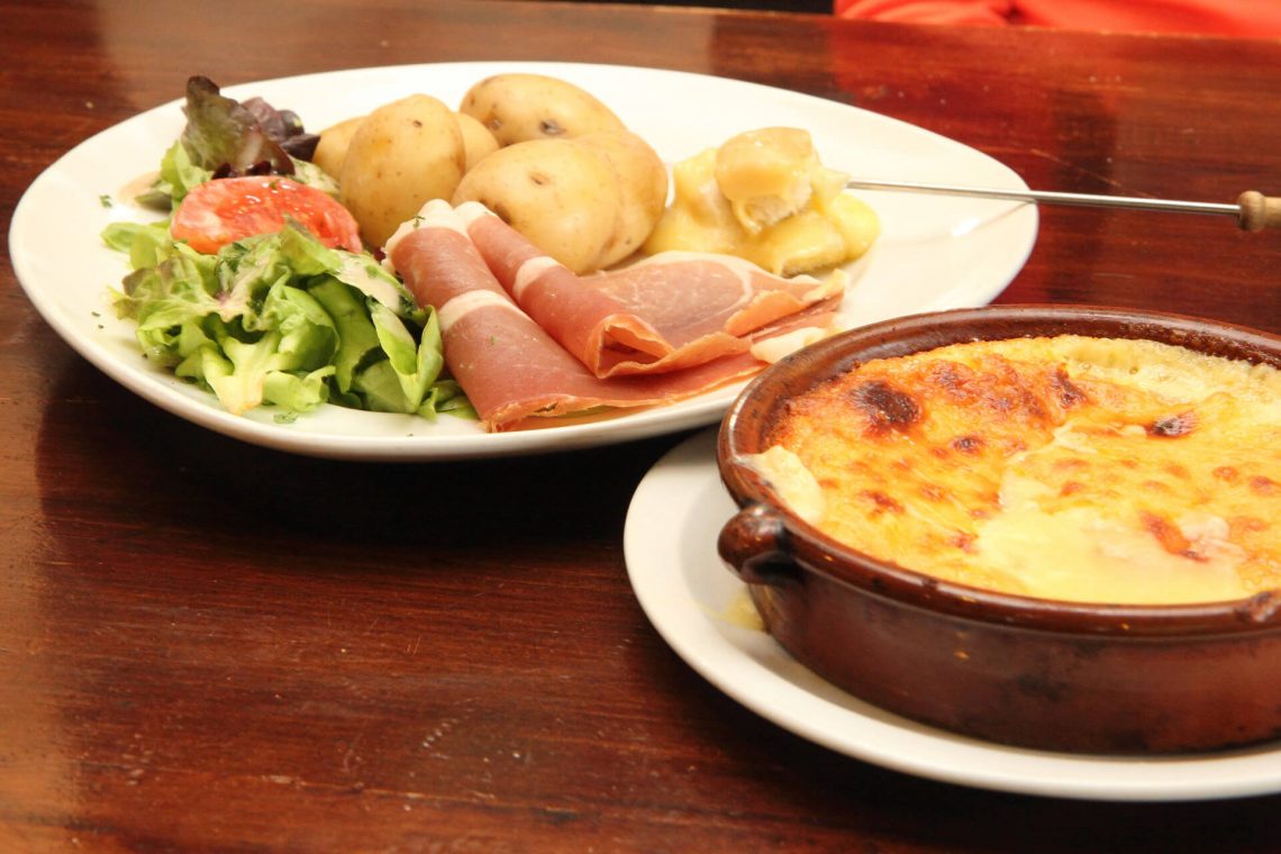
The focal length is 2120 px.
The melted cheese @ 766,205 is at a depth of 65 centimeters.
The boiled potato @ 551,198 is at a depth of 63 centimeters.
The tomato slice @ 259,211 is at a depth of 61 centimeters.
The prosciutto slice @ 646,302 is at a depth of 60 centimeters.
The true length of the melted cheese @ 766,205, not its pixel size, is 6 centimeters.
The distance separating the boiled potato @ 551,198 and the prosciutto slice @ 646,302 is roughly 5 centimeters.
